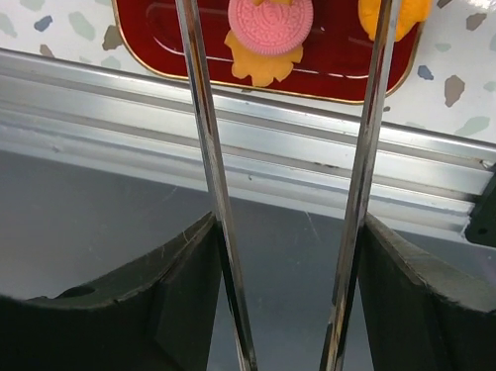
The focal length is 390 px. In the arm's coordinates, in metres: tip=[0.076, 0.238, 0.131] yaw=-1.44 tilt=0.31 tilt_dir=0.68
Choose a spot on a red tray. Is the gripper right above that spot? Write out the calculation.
Red tray: at (332, 71)
Where the gripper would land: (319, 104)
Offset right in the picture ~ 0.006 m
Offset up in the picture ~ 0.015 m
Picture right, in the arm's axes = (cos(yaw), sin(yaw)) = (cos(-1.44), sin(-1.44)) = (0.130, -0.991)
Picture up, in the arm's axes = (-sin(yaw), cos(yaw)) = (0.991, 0.130)
Move = offset right * picture right + offset up * picture up = 0.006 * (0.130, -0.991) + 0.015 * (0.991, 0.130) = (0.016, -0.004) m
Goal = tip + move = (0.076, 0.238) + (0.016, -0.004) = (0.092, 0.234) m
Distance to move = sqrt(0.016**2 + (-0.004)**2) = 0.016 m
Lined up (within 0.02 m)? 0.016 < 0.02, so yes
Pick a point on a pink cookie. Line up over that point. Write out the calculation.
Pink cookie: at (270, 29)
Where the gripper would land: (319, 104)
Offset right in the picture ~ -0.025 m
Offset up in the picture ~ 0.046 m
Picture right, in the arm's axes = (cos(yaw), sin(yaw)) = (cos(-1.44), sin(-1.44)) = (0.130, -0.991)
Picture up, in the arm's axes = (-sin(yaw), cos(yaw)) = (0.991, 0.130)
Move = offset right * picture right + offset up * picture up = -0.025 * (0.130, -0.991) + 0.046 * (0.991, 0.130) = (0.042, 0.031) m
Goal = tip + move = (0.076, 0.238) + (0.042, 0.031) = (0.118, 0.269) m
Distance to move = sqrt(0.042**2 + 0.031**2) = 0.052 m
Lined up already (within 0.02 m)? 0.052 >= 0.02, so no
